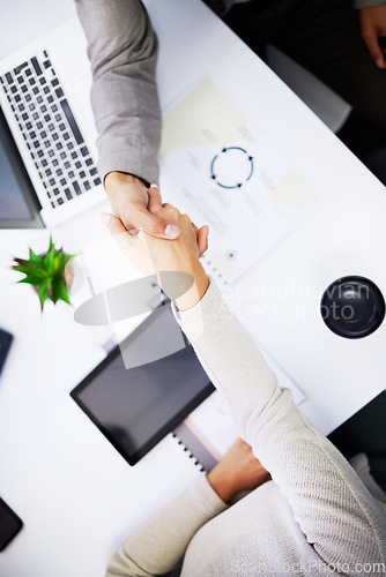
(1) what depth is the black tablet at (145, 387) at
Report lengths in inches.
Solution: 33.5 in
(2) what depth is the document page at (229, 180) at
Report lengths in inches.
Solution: 32.9 in
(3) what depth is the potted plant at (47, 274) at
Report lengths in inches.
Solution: 33.7 in
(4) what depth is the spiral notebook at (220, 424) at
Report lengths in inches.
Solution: 33.7 in
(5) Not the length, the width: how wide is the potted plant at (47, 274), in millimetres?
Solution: 116 mm
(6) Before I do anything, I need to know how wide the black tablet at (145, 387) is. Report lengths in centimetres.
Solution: 16.9 cm
